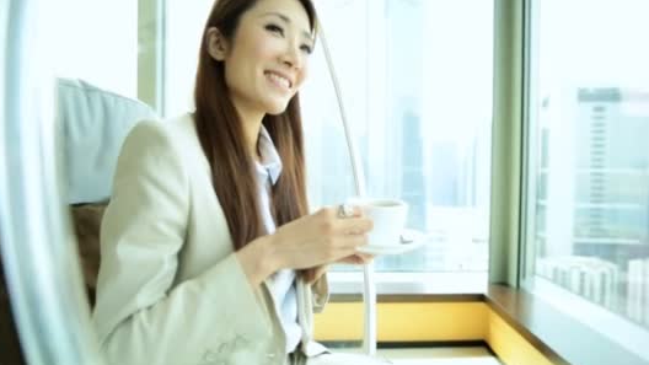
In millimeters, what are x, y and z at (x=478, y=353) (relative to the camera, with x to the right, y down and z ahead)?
(564, 626, 1730)

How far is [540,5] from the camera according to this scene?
1.74 metres

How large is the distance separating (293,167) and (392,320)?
1.03m

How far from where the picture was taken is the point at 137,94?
3.28 feet

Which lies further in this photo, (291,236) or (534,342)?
(534,342)

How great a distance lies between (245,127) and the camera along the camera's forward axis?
2.75 feet

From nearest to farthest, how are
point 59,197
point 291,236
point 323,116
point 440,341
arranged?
point 59,197
point 291,236
point 323,116
point 440,341

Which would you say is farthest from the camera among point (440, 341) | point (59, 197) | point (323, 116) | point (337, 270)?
point (440, 341)

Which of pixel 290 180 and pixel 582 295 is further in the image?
pixel 582 295

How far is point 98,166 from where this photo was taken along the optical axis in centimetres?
78

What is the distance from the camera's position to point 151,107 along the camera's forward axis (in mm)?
1020

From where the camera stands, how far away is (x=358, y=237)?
0.64 m

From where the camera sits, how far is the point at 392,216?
2.15 feet

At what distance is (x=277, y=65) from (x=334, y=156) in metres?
0.75

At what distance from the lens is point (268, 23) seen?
78 centimetres

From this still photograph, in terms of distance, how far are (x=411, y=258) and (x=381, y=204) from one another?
4.39 ft

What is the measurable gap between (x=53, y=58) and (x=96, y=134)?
0.59 metres

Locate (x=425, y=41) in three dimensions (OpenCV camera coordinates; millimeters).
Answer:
(398, -556, 1873)

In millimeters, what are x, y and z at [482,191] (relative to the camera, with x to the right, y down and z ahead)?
(638, 35, 1921)

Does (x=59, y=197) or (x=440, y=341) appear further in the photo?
(x=440, y=341)

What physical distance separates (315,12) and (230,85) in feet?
0.71

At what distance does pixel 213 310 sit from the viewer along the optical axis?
58 centimetres

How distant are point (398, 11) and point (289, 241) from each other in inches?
58.1
